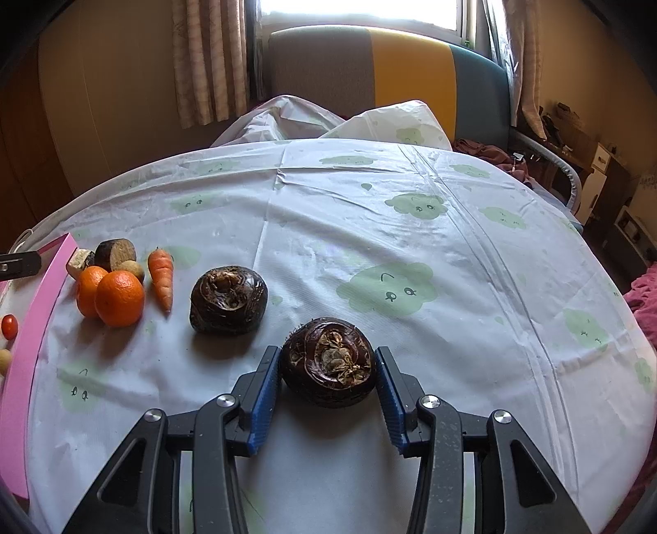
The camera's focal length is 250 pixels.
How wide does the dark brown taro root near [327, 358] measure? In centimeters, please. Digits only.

4.1

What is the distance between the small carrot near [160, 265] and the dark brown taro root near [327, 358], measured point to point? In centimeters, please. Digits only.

14.0

